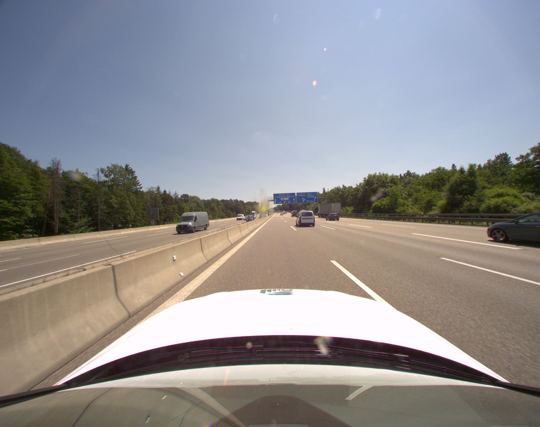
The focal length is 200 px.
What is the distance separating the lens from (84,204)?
1951 inches

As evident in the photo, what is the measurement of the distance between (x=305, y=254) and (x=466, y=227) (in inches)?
725

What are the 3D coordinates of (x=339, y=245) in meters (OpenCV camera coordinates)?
(2.97, 1.49, 9.18)

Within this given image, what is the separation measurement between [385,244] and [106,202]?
79187 mm

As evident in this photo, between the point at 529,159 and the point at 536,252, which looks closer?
the point at 536,252

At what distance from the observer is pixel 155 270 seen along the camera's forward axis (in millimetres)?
4010

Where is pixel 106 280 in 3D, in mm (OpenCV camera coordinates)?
(-2386, 953, 2878)

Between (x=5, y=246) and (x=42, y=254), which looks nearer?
(x=42, y=254)

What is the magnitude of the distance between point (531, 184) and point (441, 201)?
115ft

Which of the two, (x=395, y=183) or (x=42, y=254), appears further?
(x=395, y=183)

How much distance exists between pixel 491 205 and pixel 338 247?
25419 millimetres

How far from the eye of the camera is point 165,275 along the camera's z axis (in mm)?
4235

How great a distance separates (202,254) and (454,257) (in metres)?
8.01

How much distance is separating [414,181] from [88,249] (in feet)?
296

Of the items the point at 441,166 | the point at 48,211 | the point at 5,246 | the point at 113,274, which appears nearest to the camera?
the point at 113,274

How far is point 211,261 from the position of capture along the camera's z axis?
21.7 feet

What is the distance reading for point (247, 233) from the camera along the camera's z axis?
49.8 ft

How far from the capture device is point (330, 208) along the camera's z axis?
5279 cm

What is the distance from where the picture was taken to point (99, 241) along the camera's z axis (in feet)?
70.7

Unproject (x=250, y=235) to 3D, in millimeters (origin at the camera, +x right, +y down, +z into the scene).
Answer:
(-1689, 1620, 14429)

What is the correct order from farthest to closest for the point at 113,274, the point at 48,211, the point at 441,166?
the point at 441,166 → the point at 48,211 → the point at 113,274

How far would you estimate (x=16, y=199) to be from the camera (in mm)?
37421

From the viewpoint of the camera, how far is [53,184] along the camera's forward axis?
48.1m
